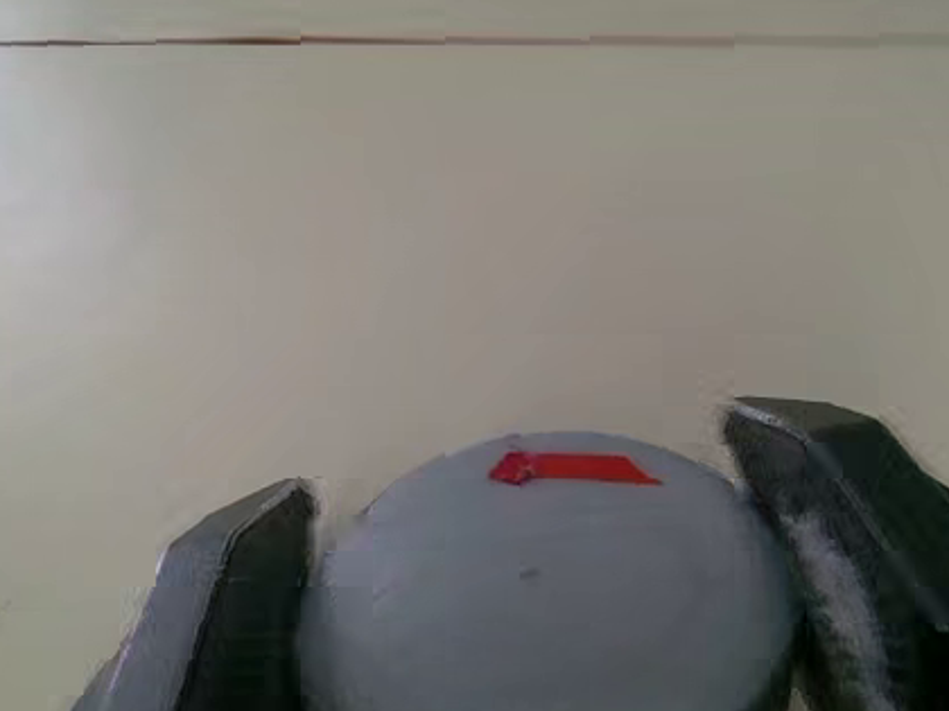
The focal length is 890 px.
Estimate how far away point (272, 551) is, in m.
0.090
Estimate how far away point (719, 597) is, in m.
0.079
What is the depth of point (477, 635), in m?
0.079
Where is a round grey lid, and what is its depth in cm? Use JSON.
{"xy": [547, 624], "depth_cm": 7.8}
